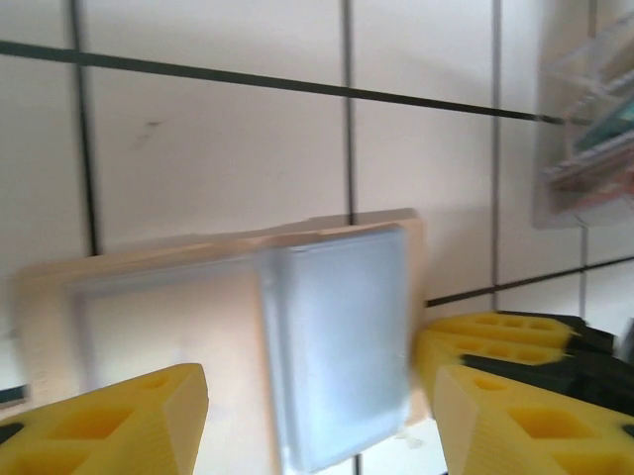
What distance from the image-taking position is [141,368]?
128 millimetres

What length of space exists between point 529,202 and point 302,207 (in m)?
0.155

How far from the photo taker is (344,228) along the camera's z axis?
0.555 feet

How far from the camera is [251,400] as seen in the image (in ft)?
0.483

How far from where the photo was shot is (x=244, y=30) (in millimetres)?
142

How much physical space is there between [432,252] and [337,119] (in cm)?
8.2

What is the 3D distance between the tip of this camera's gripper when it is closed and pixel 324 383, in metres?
0.073

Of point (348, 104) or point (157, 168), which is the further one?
point (348, 104)

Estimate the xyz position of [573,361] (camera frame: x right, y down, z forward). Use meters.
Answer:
(0.095, 0.045, 0.143)

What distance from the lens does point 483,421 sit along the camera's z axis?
0.068 metres

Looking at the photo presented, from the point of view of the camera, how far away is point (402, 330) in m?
0.182

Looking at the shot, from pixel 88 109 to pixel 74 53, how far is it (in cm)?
1.6

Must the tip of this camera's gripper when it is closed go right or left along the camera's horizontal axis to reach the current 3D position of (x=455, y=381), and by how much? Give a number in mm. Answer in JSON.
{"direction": "right", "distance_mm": 28}

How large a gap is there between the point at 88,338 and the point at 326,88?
0.414ft

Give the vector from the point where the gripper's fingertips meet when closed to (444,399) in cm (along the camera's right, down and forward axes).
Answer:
(2.8, 0.2, -0.6)

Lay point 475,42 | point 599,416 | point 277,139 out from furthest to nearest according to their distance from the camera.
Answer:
point 475,42
point 277,139
point 599,416

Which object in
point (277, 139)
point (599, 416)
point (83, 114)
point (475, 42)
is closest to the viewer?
point (599, 416)

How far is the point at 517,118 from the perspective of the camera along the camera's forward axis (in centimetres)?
22.5

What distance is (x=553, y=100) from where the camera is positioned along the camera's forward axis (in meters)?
0.232

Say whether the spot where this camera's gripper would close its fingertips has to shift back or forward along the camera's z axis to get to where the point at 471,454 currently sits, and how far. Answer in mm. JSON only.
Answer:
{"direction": "back", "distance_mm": 19}

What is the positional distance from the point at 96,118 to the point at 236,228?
0.187ft

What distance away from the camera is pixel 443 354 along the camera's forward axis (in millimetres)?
163

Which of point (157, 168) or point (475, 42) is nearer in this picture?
point (157, 168)

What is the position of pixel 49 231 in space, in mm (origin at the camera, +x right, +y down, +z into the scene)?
(-80, -3, 117)

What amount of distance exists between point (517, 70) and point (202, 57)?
18.1cm

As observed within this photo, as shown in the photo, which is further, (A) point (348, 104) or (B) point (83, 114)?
(A) point (348, 104)

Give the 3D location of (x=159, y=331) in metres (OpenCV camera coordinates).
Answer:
(-0.052, 0.030, 0.130)
